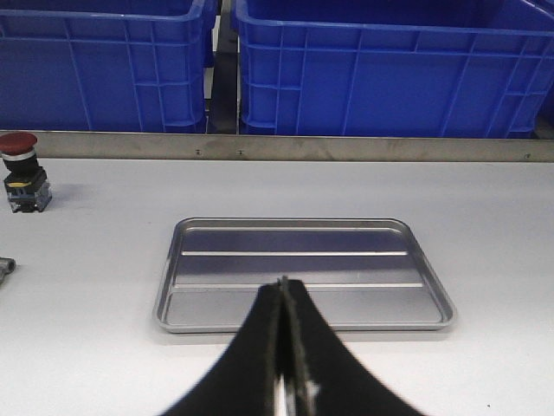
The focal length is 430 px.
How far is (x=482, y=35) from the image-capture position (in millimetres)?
503

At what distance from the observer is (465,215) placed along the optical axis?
0.483 meters

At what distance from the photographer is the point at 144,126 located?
0.558 metres

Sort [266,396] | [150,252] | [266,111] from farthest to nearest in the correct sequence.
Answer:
1. [266,111]
2. [150,252]
3. [266,396]

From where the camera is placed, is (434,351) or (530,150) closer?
(434,351)

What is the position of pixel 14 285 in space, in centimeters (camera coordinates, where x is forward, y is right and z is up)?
(35.7, -21.6, -7.2)

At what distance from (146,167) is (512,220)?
0.439 m

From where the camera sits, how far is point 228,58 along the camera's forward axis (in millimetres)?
767

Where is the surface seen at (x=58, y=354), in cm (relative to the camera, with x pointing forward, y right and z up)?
(30.1, -15.1, -10.9)

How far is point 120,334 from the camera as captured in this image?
31.7cm

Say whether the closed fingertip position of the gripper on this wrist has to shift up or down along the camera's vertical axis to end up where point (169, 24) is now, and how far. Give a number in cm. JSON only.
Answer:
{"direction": "up", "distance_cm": 22.4}

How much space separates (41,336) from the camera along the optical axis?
31.3 cm

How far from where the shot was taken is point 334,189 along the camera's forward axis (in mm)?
521

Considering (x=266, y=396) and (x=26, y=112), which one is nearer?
(x=266, y=396)

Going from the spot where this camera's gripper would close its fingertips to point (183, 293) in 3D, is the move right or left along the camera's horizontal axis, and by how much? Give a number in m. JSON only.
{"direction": "left", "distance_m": 0.079}

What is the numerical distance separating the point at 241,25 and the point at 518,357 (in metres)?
0.422

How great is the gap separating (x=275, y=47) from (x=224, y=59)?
0.287 metres

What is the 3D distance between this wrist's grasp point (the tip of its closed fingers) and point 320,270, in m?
0.273

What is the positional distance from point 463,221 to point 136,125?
415mm

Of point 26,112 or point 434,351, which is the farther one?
point 26,112

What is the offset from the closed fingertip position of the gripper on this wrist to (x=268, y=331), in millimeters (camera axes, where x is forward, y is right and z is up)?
(-30, -4, 5)

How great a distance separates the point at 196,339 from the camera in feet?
1.039

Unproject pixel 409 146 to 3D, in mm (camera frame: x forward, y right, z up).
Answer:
(588, 185, 72)

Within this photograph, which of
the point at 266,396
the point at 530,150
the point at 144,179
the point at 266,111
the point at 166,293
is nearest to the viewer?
the point at 266,396

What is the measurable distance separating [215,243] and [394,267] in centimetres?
16.9

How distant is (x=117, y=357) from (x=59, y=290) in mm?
93

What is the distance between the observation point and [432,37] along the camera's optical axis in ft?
1.653
